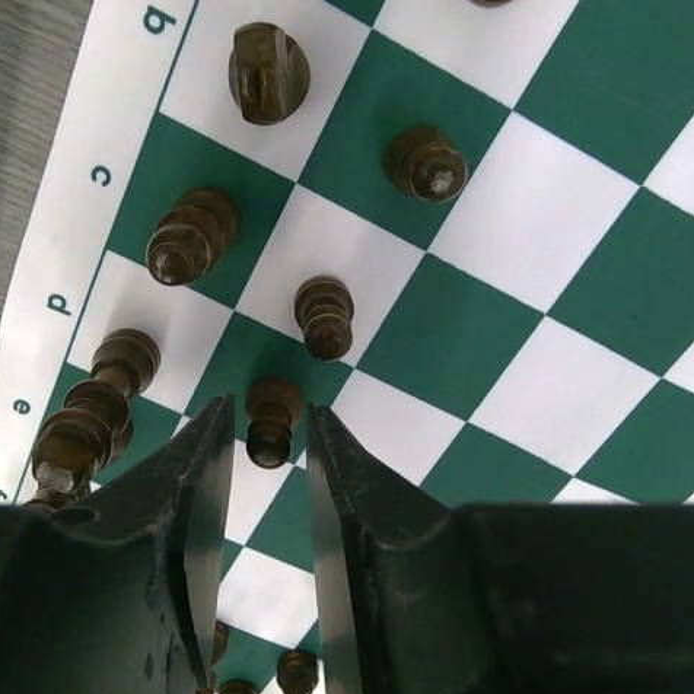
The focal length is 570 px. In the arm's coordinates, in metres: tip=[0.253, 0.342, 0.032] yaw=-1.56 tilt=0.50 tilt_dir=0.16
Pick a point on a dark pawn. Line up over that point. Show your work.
Dark pawn: at (273, 400)
Where the gripper would land: (266, 417)
Gap right in the picture ≈ 0.001 m
Gap up in the picture ≈ 0.003 m
Picture right, in the arm's axes = (cos(yaw), sin(yaw)) = (cos(-1.56), sin(-1.56)) = (0.011, -1.000)
Picture up, in the arm's axes = (-sin(yaw), cos(yaw)) = (1.000, 0.011)
Move = gap right × picture right + gap up × picture up = 0.001 × (0.011, -1.000) + 0.003 × (1.000, 0.011) = (0.003, -0.001) m
Goal = tip + move = (0.253, 0.342) + (0.003, -0.001) = (0.256, 0.341) m
Length of the move = √(0.003² + (-0.001)²) = 0.003 m
Lined up before the move (within 0.02 m)? 0.003 < 0.02, so yes
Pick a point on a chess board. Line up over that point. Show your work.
Chess board: at (546, 356)
Where the gripper would land: (266, 417)
Gap right in the picture ≈ 0.074 m
Gap up in the picture ≈ 0.013 m
Picture right, in the arm's axes = (cos(yaw), sin(yaw)) = (cos(-1.56), sin(-1.56)) = (0.011, -1.000)
Picture up, in the arm's axes = (-sin(yaw), cos(yaw)) = (1.000, 0.011)
Move = gap right × picture right + gap up × picture up = 0.074 × (0.011, -1.000) + 0.013 × (1.000, 0.011) = (0.014, -0.074) m
Goal = tip + move = (0.253, 0.342) + (0.014, -0.074) = (0.267, 0.268) m
Length of the move = √(0.014² + (-0.074)²) = 0.075 m
Lined up before the move (within 0.02 m)? 0.075 ≥ 0.02, so no
